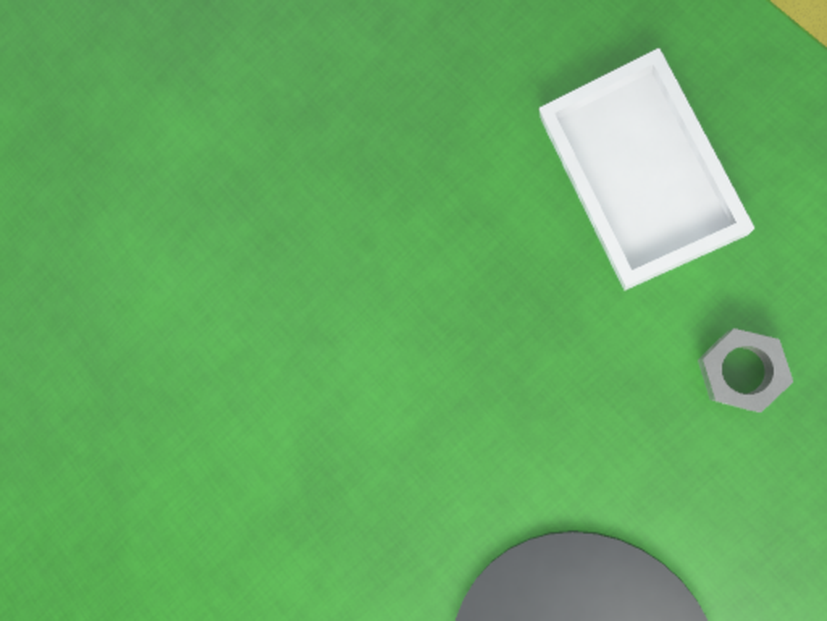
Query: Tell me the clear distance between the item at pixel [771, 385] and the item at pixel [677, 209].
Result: 29 millimetres
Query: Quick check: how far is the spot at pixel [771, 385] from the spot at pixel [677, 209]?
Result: 70 millimetres
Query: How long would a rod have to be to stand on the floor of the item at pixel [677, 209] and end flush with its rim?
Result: 8 millimetres
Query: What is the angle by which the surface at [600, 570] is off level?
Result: 0 degrees
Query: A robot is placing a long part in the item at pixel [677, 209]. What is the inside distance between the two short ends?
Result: 66 millimetres
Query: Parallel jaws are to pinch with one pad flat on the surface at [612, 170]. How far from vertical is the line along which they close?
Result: 0 degrees
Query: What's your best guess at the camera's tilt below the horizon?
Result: 76 degrees
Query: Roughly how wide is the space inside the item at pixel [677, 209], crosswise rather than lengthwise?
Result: 39 millimetres
